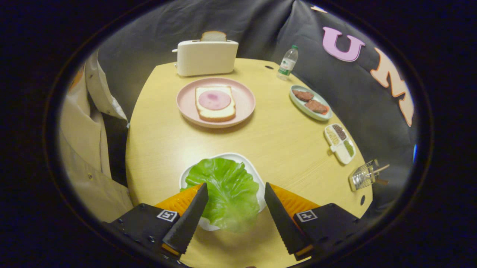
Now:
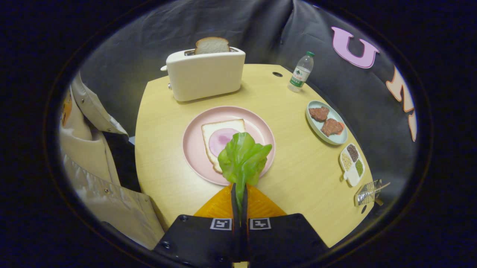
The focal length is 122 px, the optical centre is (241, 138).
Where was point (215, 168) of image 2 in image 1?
[200, 113]
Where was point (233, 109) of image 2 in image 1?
[224, 80]
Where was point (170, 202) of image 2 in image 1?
[150, 146]
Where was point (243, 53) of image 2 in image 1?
[236, 43]
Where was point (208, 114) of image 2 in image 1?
[202, 82]
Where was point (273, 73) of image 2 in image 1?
[265, 66]
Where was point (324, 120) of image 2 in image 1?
[308, 100]
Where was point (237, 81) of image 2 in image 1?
[231, 65]
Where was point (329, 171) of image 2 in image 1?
[314, 140]
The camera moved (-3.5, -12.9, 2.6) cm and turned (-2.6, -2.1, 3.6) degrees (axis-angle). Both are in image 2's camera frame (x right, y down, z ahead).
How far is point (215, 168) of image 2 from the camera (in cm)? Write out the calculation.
In image 1: (200, 113)
Lens distortion: too large to triangulate
Depth by eye ≈ 22.1 cm
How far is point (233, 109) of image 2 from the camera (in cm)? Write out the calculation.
In image 1: (224, 80)
Lens distortion: too large to triangulate
Depth by eye ≈ 29.7 cm
